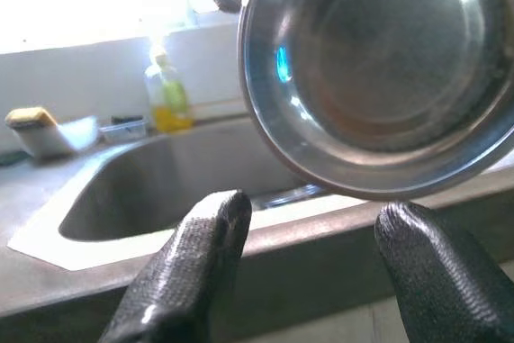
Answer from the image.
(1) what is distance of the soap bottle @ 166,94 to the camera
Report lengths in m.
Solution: Relative to the camera, the soap bottle @ 166,94 sits at a depth of 0.70m.
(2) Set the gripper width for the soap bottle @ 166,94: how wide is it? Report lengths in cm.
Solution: The soap bottle @ 166,94 is approximately 7cm in width.
